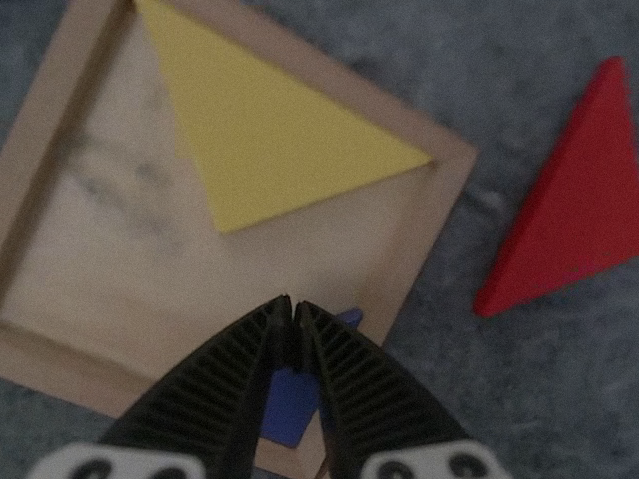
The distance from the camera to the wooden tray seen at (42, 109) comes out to one hundred twenty-seven millimetres.
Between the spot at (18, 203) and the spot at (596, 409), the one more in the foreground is the spot at (18, 203).
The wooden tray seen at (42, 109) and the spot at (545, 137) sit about one hundred fifty-eight millimetres from each other.
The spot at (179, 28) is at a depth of one hundred twenty-eight millimetres.
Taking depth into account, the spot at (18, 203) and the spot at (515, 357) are one hundred seventy millimetres apart.
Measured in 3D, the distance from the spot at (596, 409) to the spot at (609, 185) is eighty-six millimetres.
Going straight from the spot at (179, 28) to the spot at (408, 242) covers ninety-three millimetres.
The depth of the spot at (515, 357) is one hundred seventy millimetres.
